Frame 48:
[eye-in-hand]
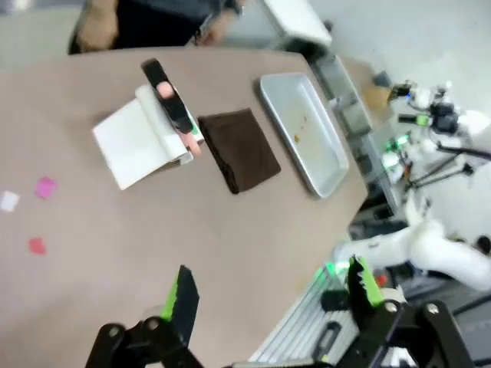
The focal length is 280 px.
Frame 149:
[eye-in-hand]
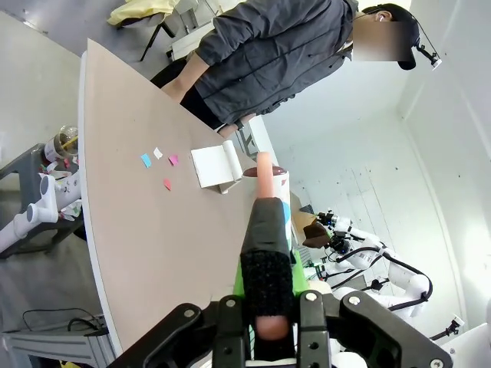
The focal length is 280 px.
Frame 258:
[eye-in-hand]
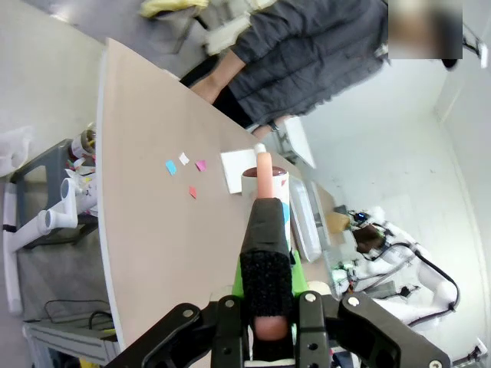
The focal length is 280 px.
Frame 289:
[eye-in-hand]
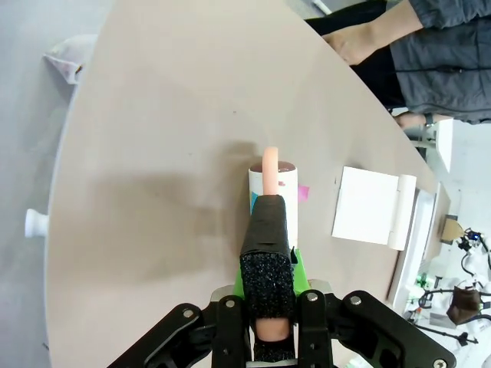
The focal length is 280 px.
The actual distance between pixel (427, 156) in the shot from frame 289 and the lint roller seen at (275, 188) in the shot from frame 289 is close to 165.5 inches.
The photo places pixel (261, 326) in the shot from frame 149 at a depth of 4.1 inches.
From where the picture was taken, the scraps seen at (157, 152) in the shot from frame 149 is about 20.6 inches away.
